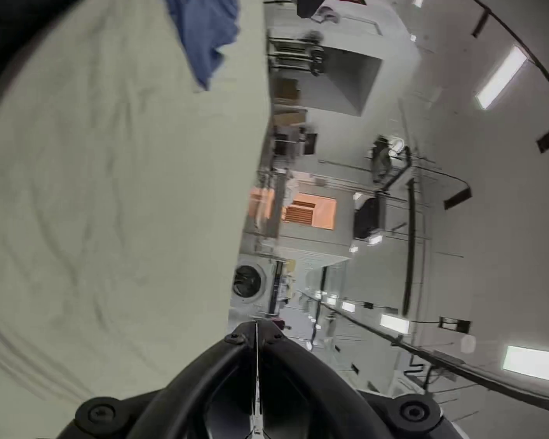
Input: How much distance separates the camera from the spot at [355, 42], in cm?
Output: 332.7 centimetres
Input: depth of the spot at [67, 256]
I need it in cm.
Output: 19.2 centimetres
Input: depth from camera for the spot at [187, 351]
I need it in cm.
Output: 62.8 centimetres
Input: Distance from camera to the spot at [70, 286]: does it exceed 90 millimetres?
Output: yep
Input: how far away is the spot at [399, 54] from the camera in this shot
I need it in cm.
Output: 329.8 centimetres
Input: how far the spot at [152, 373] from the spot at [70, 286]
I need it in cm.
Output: 35.4 centimetres
